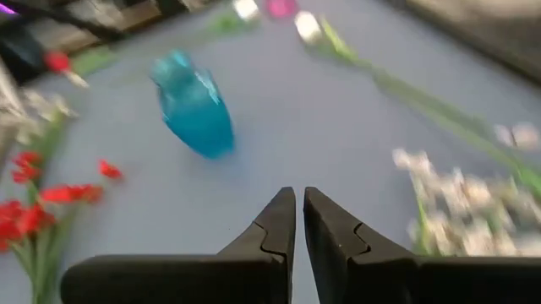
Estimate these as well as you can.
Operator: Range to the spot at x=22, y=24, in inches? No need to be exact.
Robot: 23 in
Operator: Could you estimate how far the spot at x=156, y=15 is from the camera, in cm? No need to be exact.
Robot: 64 cm
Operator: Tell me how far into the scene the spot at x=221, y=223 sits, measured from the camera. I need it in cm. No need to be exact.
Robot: 30 cm
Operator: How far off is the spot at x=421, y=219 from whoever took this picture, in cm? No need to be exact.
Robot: 26 cm
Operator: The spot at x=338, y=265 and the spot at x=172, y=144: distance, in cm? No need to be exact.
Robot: 37 cm
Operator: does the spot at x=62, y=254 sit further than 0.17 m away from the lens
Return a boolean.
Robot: true
